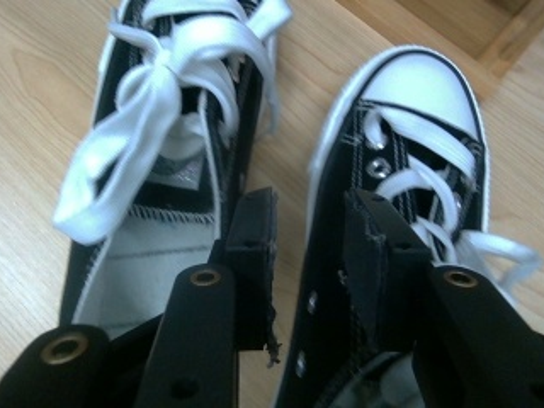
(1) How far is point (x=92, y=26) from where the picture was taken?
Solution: 22.8 cm.
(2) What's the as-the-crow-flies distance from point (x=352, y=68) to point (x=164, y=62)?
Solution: About 15.1 cm, straight-line.
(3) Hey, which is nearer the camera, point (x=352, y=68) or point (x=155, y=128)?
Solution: Point (x=155, y=128) sits closer.
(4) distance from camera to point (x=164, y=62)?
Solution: Close to 12.0 cm.
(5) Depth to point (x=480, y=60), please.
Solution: About 23.6 cm.
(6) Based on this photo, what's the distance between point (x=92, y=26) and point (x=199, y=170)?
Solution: They're about 13.9 cm apart.
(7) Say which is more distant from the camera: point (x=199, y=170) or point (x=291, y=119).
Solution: Farther: point (x=291, y=119)
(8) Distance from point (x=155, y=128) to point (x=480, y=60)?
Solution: Around 21.9 cm.
